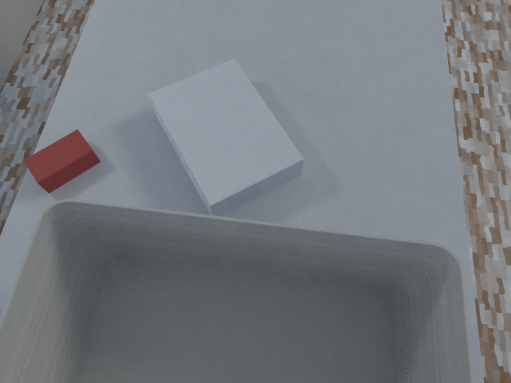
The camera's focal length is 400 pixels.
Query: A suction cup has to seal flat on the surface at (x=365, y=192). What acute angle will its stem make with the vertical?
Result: approximately 0 degrees
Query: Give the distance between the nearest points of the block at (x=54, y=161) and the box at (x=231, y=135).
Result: approximately 9.2cm
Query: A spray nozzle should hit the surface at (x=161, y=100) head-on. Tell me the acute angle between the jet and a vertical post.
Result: approximately 0 degrees
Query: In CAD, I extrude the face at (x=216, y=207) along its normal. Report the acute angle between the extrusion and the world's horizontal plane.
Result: approximately 1 degree
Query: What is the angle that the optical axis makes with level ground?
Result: approximately 65 degrees
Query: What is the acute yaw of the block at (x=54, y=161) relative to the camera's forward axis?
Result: approximately 50 degrees
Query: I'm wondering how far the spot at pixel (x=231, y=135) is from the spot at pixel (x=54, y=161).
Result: approximately 22.0cm
